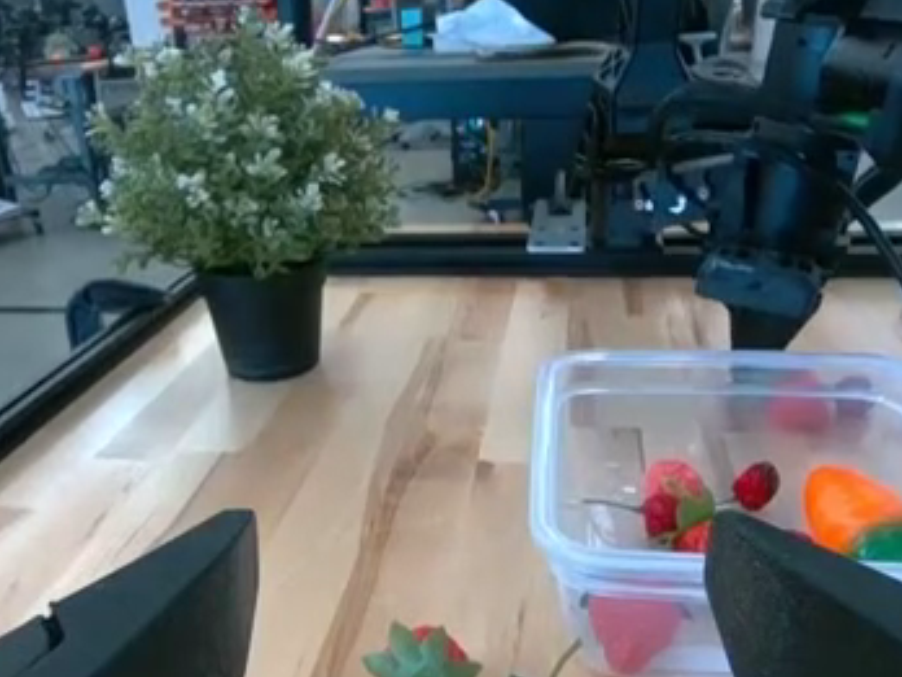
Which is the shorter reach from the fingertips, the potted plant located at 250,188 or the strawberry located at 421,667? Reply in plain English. In the comparison of the potted plant located at 250,188 and the strawberry located at 421,667, the gripper's nearest is the strawberry.
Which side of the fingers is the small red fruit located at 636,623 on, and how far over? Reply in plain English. The horizontal offset in the image from the tool tip to the small red fruit located at 636,623 is 6.5 centimetres to the right.
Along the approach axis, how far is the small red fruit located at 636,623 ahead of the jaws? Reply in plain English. Along the gripper's pointing direction, the small red fruit located at 636,623 lies ahead of the fingertips by 14.1 centimetres.
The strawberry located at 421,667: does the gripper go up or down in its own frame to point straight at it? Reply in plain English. To aim directly at the strawberry located at 421,667, the end effector must shift, in its own frame, down.
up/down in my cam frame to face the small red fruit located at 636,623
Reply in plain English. Aiming the end effector at the small red fruit located at 636,623 requires, in the camera image, a move down.
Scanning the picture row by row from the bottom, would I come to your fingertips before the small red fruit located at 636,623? No.
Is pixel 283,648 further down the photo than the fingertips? Yes.
